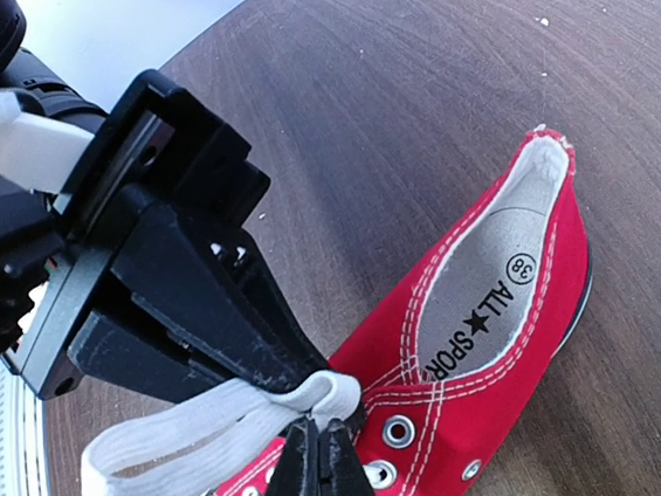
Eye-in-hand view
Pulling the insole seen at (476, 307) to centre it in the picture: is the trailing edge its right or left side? right
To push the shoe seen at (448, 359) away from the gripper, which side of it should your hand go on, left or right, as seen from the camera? left
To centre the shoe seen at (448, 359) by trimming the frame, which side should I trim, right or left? left
